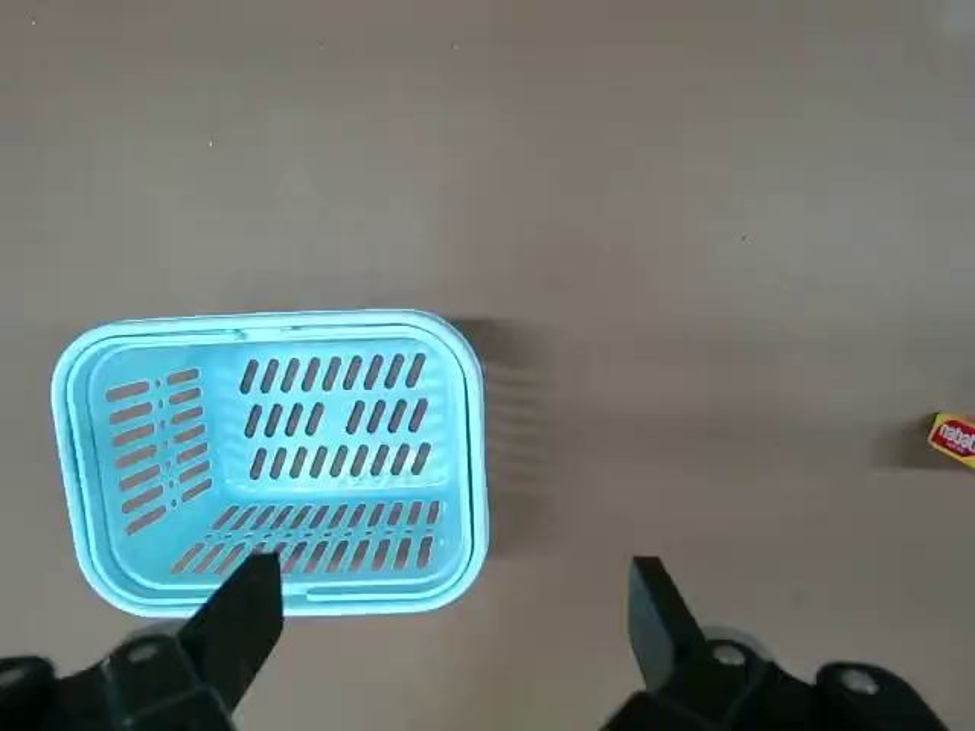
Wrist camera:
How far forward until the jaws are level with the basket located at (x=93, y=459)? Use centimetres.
29

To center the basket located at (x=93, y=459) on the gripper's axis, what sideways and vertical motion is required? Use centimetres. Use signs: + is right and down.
-31, 5

